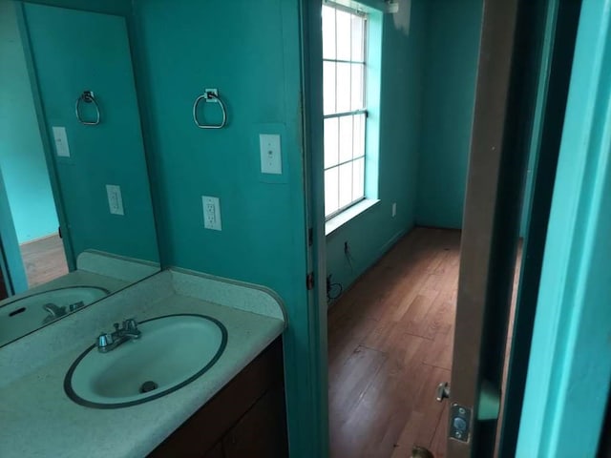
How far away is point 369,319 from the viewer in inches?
116

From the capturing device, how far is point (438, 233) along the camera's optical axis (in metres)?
4.69

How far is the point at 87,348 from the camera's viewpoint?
128cm

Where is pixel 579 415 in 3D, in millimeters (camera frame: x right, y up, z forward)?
(252, -171, 391)

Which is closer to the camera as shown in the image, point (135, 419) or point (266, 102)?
point (135, 419)

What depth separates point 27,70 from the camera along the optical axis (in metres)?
1.18

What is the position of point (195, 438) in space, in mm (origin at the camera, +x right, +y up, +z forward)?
(-289, -550, 1118)

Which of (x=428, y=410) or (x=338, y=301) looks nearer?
(x=428, y=410)

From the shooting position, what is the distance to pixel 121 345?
4.24ft

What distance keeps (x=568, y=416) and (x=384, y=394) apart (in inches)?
76.7

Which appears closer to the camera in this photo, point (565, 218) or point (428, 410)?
point (565, 218)

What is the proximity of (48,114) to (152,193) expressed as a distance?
0.40 metres

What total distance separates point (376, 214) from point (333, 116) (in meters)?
1.08

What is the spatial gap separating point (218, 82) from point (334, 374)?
1.72 meters

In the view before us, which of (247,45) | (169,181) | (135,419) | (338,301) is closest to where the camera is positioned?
(135,419)

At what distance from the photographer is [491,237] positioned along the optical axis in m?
0.44

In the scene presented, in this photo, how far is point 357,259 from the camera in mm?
3537

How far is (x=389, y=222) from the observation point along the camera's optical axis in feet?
13.6

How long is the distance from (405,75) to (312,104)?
3068mm

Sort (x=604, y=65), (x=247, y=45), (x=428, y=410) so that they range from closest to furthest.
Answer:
(x=604, y=65)
(x=247, y=45)
(x=428, y=410)

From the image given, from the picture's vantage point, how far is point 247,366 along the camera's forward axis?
1297 mm

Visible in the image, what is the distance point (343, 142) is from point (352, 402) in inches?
75.3

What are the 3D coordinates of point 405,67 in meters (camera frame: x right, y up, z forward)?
(0.92, 1.49, 3.93)
